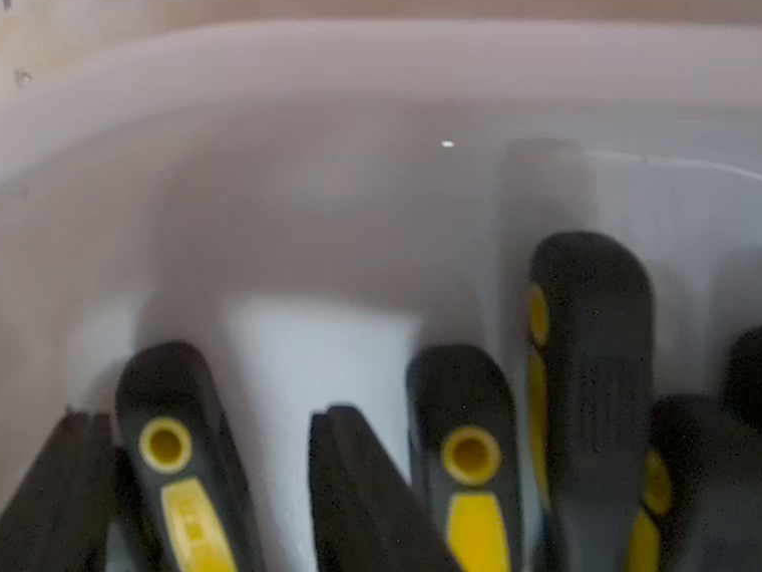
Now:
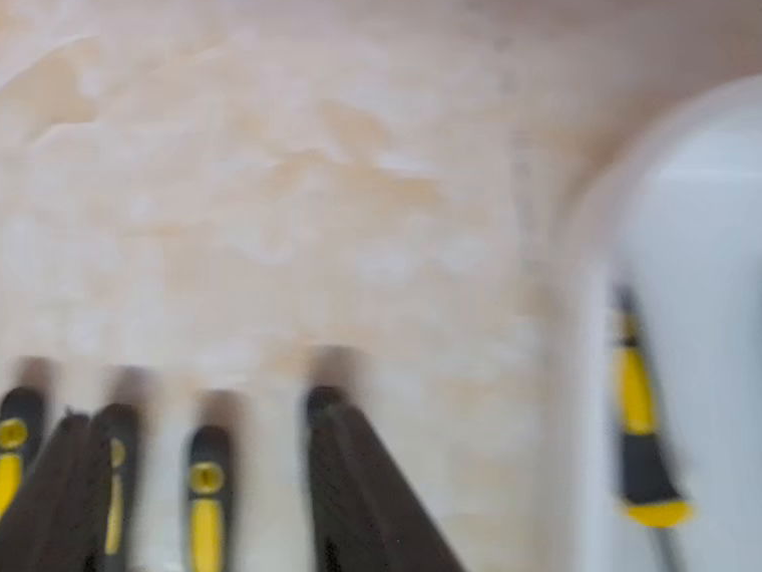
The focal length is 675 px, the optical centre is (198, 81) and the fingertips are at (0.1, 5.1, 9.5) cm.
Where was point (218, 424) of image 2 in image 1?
out of view
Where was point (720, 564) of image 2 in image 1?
out of view
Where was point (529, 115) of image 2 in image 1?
[42, 44]
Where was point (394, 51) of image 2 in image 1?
out of view
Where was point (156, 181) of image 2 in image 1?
out of view
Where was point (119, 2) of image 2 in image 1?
out of view
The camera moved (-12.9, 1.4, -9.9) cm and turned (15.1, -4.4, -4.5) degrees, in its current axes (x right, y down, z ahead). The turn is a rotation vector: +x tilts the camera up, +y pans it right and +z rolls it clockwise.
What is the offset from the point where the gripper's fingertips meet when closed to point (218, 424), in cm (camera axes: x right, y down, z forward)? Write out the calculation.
Same point in image 1: out of view, so can't triangulate
Depth by eye ≈ 22.1 cm
Right of the camera ≈ 0.6 cm
Down from the camera ≈ 10.5 cm
Offset = (right, down, depth) - fingertips = (0.6, 10.5, 22.1) - (0.1, 5.1, 9.5) = (0.5, 5.4, 12.6) cm
Would the fingertips close on that exact spot? no
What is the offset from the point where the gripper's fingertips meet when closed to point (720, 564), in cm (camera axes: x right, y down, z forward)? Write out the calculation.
Same point in image 1: out of view, so can't triangulate
Depth by eye ≈ 18.8 cm
Right of the camera ≈ 14.6 cm
Down from the camera ≈ 12.6 cm
Offset = (right, down, depth) - fingertips = (14.6, 12.6, 18.8) - (0.1, 5.1, 9.5) = (14.5, 7.5, 9.3) cm
Would the fingertips close on that exact spot? no
